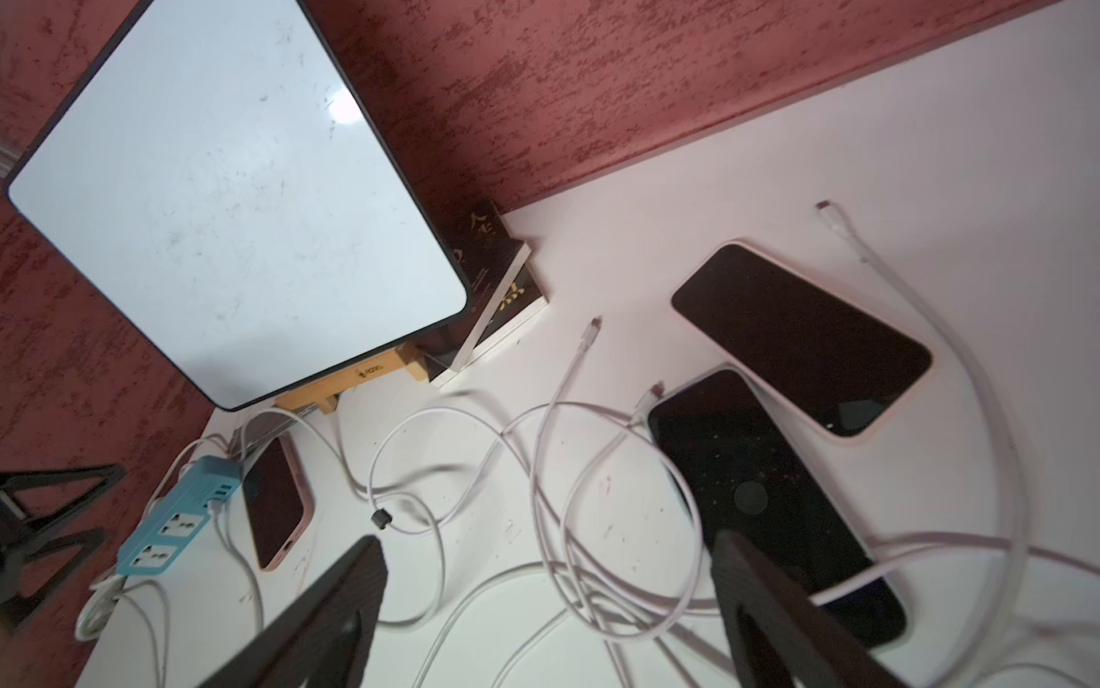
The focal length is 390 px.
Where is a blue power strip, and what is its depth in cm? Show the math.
Location: (177, 519)
Edges: (160, 502), (195, 533)
Apparent size = sqrt((195 - 160)^2 + (533 - 502)^2) = 47 px
Actual size: about 5.7 cm
Depth = focal length * actual size / apparent size = 390 * 5.7 / 47 = 47.3 cm
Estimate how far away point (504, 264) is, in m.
0.408
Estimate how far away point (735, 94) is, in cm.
38.9
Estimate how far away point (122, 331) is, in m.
0.620
